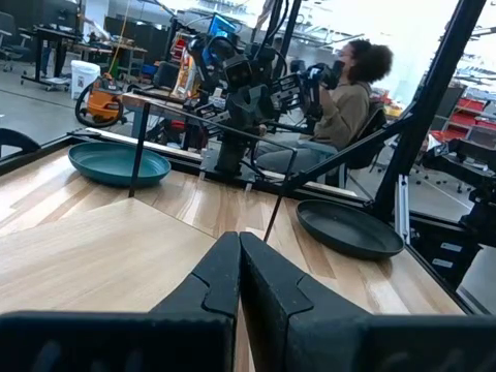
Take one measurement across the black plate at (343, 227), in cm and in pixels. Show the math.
Actual span ≈ 19.0 cm
Edge pixels: (297, 212), (400, 250)
Span in the image = sqrt((400 - 297)^2 + (250 - 212)^2) = 110 px
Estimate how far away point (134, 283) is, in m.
0.304
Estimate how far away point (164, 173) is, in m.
0.633
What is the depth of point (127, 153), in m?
0.753
